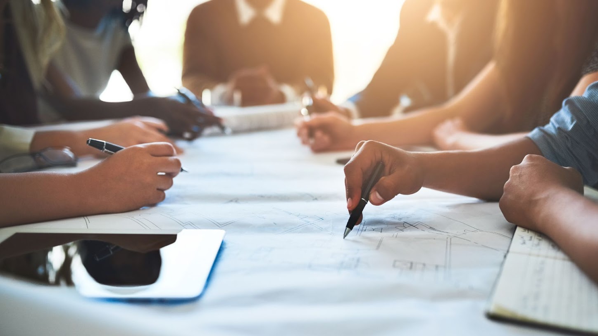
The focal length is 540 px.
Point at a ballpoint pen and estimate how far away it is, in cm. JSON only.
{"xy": [110, 147], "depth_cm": 65.3}
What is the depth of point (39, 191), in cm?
55.8
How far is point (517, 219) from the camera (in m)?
0.524
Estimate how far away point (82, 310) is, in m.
0.383
